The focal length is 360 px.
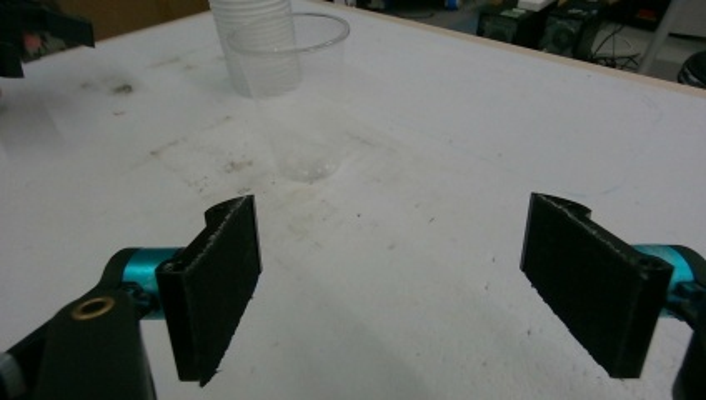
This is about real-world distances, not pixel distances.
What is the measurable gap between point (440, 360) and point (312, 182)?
14.1 cm

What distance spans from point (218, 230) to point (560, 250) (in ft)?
0.26

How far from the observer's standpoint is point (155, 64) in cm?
42.3

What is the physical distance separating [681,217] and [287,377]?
24.0 cm

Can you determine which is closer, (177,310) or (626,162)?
(177,310)

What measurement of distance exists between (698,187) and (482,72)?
8.01 inches

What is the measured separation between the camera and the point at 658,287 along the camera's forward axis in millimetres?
65

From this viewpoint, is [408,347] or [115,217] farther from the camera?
[115,217]

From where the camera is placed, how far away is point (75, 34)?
0.33 meters

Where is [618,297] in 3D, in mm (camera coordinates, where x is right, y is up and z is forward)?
(51, -19, 69)

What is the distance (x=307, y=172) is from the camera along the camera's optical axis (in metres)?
0.26

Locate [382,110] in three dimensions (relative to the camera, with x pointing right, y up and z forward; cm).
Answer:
(2.6, 7.8, 31.9)

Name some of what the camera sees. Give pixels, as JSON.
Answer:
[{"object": "single clear cup", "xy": [292, 92]}]

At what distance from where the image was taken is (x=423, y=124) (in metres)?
0.30

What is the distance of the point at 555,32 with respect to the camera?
1339 millimetres

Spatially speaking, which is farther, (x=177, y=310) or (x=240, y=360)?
(x=240, y=360)

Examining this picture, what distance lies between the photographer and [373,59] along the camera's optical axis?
1.319ft

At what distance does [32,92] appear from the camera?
15.03 inches
